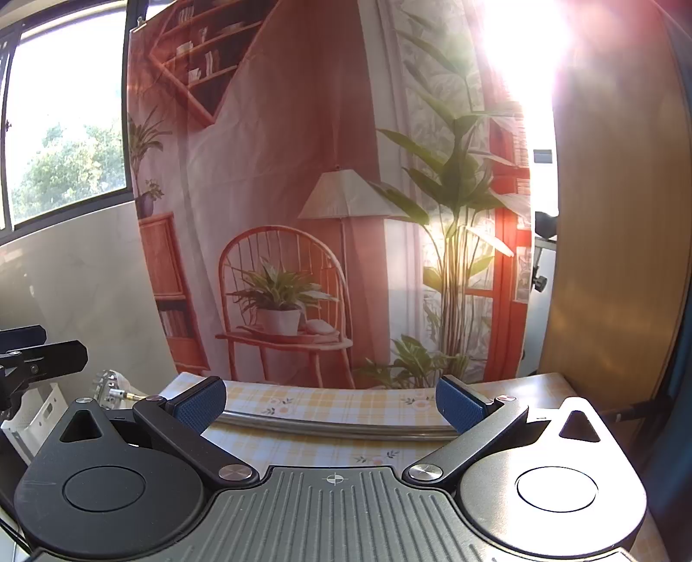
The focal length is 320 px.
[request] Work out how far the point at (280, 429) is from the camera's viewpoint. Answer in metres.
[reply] 0.542 m
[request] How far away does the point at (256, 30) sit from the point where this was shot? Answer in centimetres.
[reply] 64.8 cm
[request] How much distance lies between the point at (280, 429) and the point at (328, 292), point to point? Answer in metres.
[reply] 0.444 m
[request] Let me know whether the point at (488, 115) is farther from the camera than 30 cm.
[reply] Yes
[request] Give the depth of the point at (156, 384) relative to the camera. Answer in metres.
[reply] 1.368 m
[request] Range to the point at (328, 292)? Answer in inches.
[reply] 35.4 in
